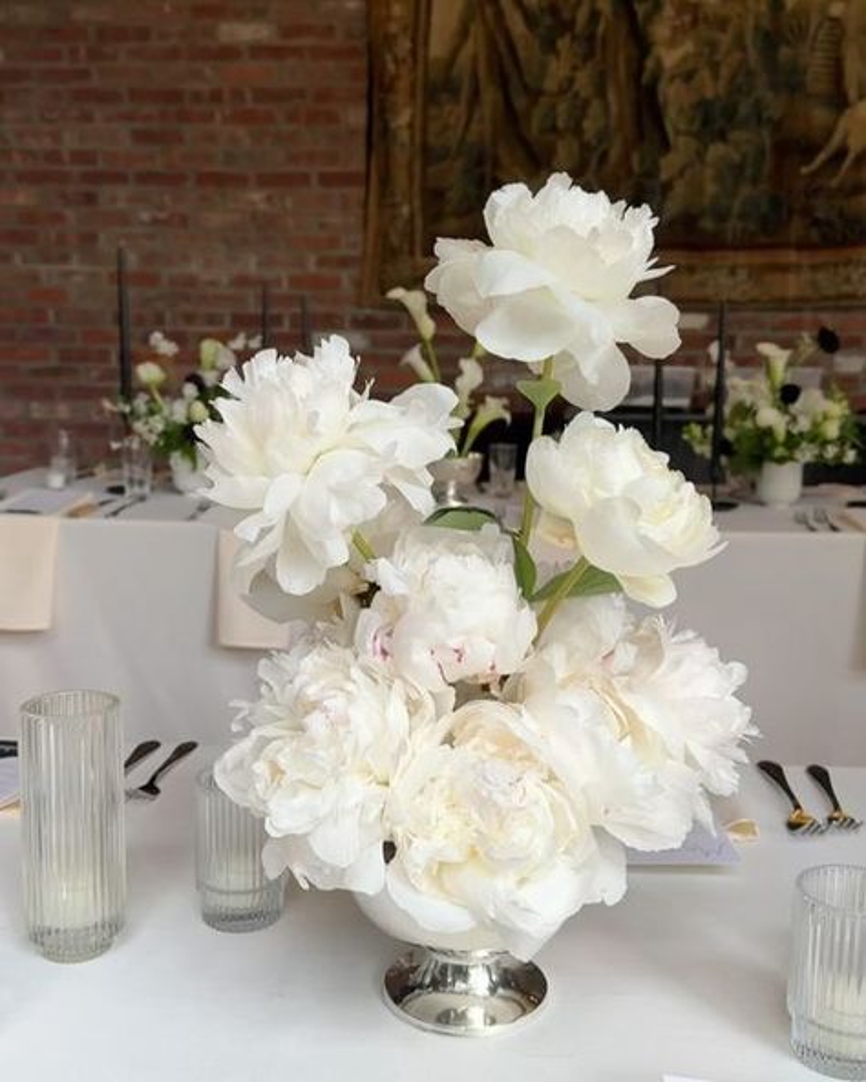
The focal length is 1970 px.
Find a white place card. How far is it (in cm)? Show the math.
Pixel: (691, 852)
Edge pixels: (631, 865), (729, 843)
Size in pixels = √((729 - 631)² + (865 - 843)²) = 100 px
Actual size ≈ 6.6 cm
Depth = focal length × actual size / size in pixels = 1970 × 6.6 / 100 = 130.0 cm
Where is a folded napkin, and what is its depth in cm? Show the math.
Pixel: (238, 611)
Edge pixels: (220, 530), (258, 649)
Size in pixels = √((258 - 220)² + (649 - 530)²) = 125 px
Actual size ≈ 14.3 cm
Depth = focal length × actual size / size in pixels = 1970 × 14.3 / 125 = 225.4 cm
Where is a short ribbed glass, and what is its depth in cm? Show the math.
Pixel: (73, 823)
Edge pixels: (72, 691), (73, 960)
Size in pixels = √((73 - 72)² + (960 - 691)²) = 269 px
Actual size ≈ 15.7 cm
Depth = focal length × actual size / size in pixels = 1970 × 15.7 / 269 = 115.0 cm
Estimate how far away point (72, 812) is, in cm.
114.8
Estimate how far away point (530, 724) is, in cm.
102.8
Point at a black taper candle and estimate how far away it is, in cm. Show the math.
Pixel: (718, 413)
Edge pixels: (717, 510), (722, 302)
Size in pixels = √((722 - 717)² + (510 - 302)²) = 208 px
Actual size ≈ 25.8 cm
Depth = focal length × actual size / size in pixels = 1970 × 25.8 / 208 = 244.4 cm
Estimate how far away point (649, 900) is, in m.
1.241
